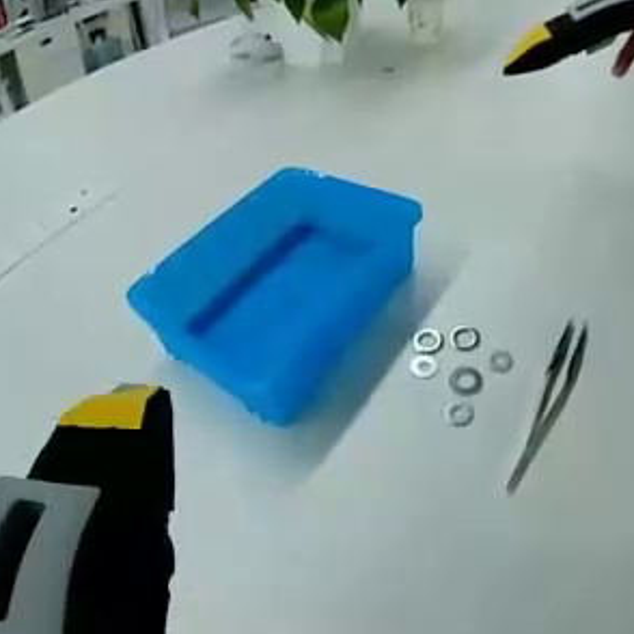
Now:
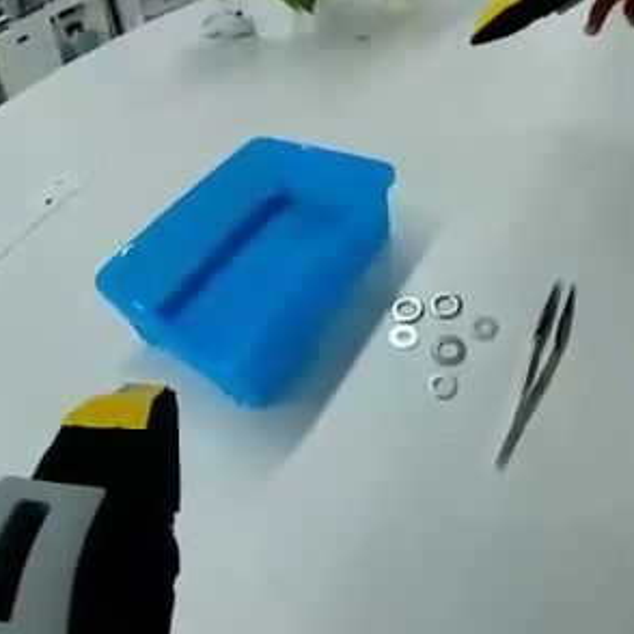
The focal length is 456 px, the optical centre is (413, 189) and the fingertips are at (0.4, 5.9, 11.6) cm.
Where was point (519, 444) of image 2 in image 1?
[529, 470]
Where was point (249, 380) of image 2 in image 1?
[273, 399]
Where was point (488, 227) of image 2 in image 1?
[508, 264]
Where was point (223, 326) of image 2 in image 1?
[250, 346]
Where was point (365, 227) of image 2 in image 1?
[390, 260]
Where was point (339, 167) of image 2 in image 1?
[367, 201]
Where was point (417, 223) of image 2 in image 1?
[439, 259]
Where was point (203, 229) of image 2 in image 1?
[233, 252]
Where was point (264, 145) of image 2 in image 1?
[293, 174]
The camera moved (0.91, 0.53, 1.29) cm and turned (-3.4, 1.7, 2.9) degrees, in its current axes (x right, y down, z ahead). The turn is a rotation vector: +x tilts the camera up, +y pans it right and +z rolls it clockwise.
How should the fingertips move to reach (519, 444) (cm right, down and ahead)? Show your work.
In image 1: (529, 470)
Lens distortion: too large to triangulate
Depth ≈ 18.9 cm
Right of the camera ≈ 5.1 cm
Down from the camera ≈ 12.2 cm
Offset = (right, down, depth) − fingertips = (5.1, 12.2, 18.9) − (0.4, 5.9, 11.6) = (4.7, 6.3, 7.3) cm
Would closing now pinch that exact spot? no
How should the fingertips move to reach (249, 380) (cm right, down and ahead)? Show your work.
In image 1: (273, 399)
Lens distortion: too large to triangulate
Depth ≈ 19.0 cm
Right of the camera ≈ -7.7 cm
Down from the camera ≈ 8.9 cm
Offset = (right, down, depth) − fingertips = (-7.7, 8.9, 19.0) − (0.4, 5.9, 11.6) = (-8.1, 3.0, 7.4) cm
Would closing now pinch that exact spot? no
